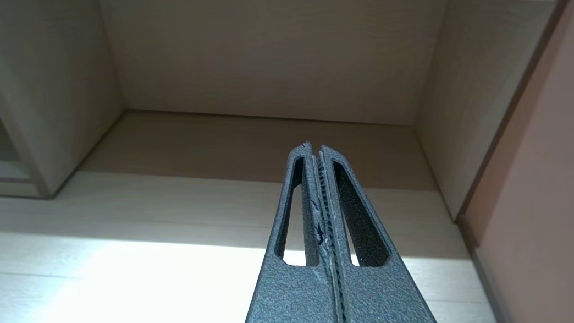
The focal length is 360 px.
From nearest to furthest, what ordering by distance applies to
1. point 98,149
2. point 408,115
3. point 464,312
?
1. point 464,312
2. point 98,149
3. point 408,115

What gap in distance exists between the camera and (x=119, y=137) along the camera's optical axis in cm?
128.1

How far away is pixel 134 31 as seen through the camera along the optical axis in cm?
125.0

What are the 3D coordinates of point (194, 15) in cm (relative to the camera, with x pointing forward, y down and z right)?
(120.8, -48.8, -30.9)

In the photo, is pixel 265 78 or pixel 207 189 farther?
pixel 265 78

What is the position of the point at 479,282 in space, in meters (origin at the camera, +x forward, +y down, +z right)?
(0.853, 0.293, 0.467)

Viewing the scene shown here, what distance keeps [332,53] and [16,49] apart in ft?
2.969

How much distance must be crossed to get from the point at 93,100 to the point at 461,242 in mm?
1211

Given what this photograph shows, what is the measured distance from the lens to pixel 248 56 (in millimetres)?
1280

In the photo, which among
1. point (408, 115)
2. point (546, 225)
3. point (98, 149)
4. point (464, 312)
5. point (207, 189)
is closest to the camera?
point (546, 225)

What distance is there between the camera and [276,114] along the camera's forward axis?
140.9cm

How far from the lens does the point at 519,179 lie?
2.436 feet

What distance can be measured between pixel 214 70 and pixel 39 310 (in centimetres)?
89.5

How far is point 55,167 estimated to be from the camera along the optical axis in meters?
1.025

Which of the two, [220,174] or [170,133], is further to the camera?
[170,133]

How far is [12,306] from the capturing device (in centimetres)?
77.5

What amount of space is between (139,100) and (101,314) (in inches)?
34.41

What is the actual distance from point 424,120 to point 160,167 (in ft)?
3.027

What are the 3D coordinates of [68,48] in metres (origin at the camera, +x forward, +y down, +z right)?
(1.051, -0.328, -0.636)

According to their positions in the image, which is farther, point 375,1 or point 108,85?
point 108,85

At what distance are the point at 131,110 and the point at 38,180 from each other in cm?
51.3

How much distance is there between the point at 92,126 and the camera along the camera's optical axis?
1.204 metres

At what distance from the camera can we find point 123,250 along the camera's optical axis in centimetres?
90.0
